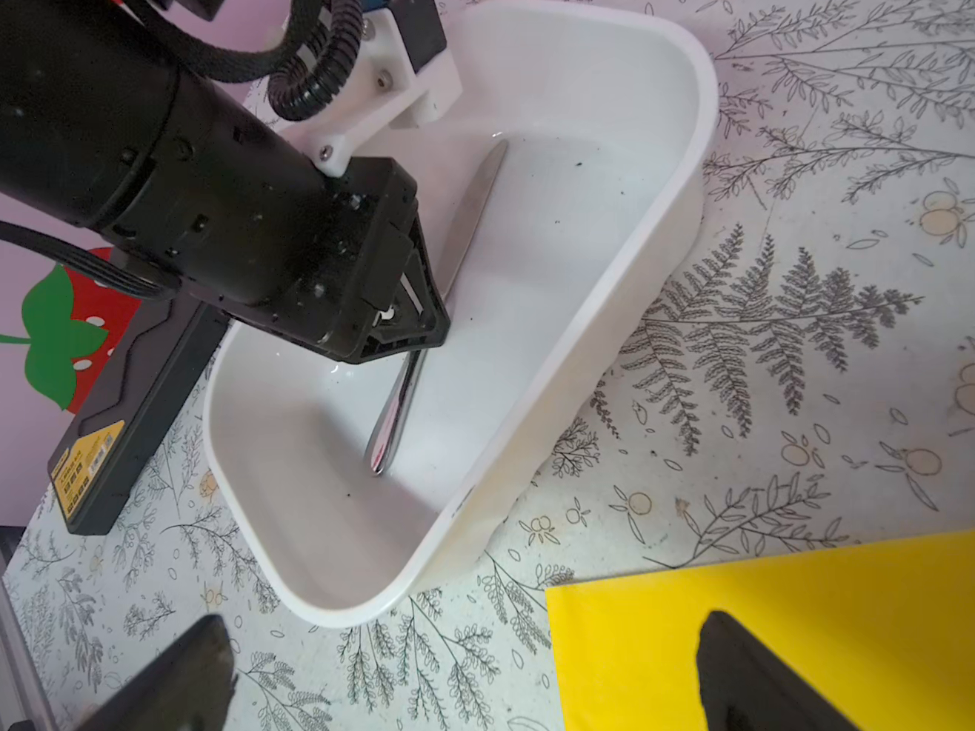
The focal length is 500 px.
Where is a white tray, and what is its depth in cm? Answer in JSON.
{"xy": [588, 83], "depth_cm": 22.4}
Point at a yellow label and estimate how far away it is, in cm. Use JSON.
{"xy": [80, 462], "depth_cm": 37.8}
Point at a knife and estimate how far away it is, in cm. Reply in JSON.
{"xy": [381, 447], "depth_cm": 26.6}
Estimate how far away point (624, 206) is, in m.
0.237
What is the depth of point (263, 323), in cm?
18.1
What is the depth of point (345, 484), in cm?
27.1
